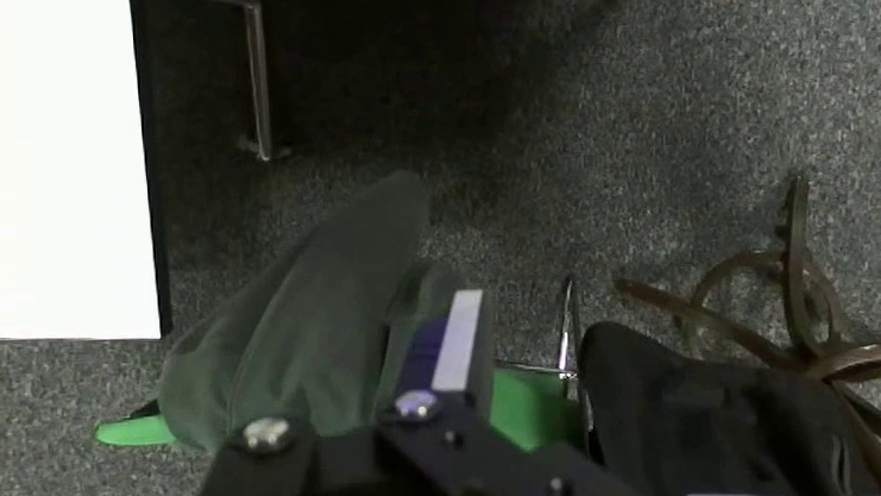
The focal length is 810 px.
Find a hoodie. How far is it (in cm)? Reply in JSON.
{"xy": [319, 332], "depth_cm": 74.6}
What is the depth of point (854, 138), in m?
1.456
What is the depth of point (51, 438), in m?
1.548
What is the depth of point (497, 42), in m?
1.410
